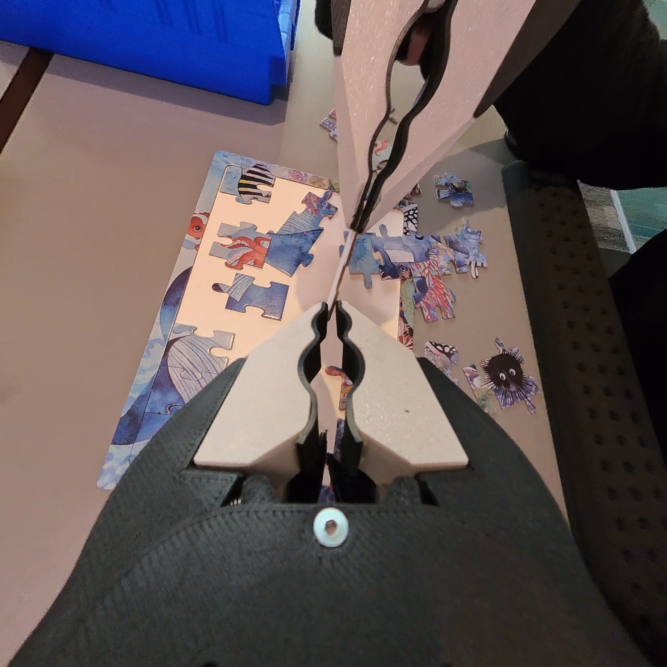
The nearer to the camera, of the point at [36, 315] and the point at [339, 162], is the point at [339, 162].
Of the point at [18, 294] and the point at [583, 268], nearest the camera position is the point at [18, 294].
In this image, the depth of the point at [71, 408] is roughly 0.191 m.
A straight line from the point at [177, 48] to the point at [36, 315] would be 0.268 m long.
